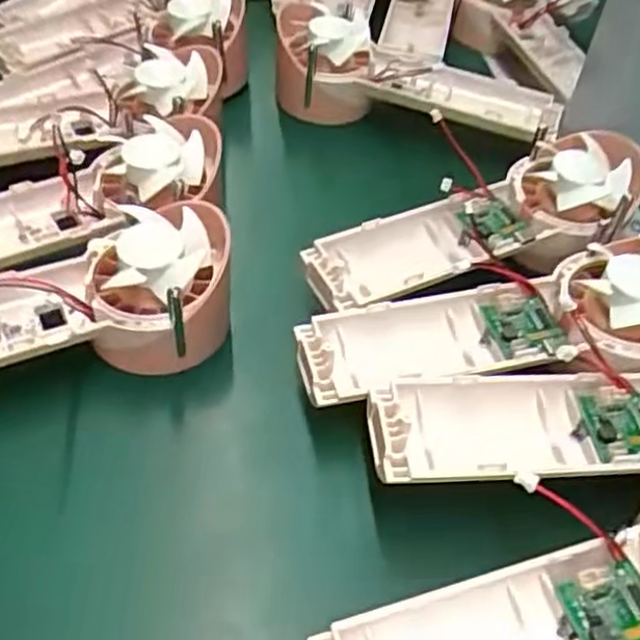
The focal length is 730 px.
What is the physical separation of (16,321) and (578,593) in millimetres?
233

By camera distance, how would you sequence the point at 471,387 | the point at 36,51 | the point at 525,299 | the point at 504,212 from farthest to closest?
1. the point at 36,51
2. the point at 504,212
3. the point at 525,299
4. the point at 471,387

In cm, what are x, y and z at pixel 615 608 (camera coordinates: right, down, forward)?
(9.3, 9.1, 23.0)

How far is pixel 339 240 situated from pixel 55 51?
216 mm

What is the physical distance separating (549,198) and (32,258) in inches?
9.75

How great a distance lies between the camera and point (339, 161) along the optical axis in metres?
0.457

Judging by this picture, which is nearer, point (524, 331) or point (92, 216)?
point (524, 331)

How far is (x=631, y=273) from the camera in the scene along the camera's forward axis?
31.1 centimetres

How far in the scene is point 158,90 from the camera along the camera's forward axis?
14.94 inches

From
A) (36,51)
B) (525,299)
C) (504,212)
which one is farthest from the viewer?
(36,51)

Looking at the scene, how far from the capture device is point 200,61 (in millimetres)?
386

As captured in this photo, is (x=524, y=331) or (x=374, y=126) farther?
(x=374, y=126)

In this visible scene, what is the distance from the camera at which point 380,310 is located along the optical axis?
1.019ft

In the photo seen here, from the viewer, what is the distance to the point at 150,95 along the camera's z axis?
0.379 m

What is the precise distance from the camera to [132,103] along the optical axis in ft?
1.268

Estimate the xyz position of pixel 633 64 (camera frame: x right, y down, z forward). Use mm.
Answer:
(175, -143, 407)

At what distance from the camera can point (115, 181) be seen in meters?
0.337

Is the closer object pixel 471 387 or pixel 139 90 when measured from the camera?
pixel 471 387

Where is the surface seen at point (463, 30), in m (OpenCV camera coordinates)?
(0.103, -0.208, 0.523)

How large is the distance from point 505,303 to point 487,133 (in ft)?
0.486

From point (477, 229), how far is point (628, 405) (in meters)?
0.110

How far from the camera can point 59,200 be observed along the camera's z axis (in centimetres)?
33.9

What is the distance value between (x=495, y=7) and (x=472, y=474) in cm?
38.4
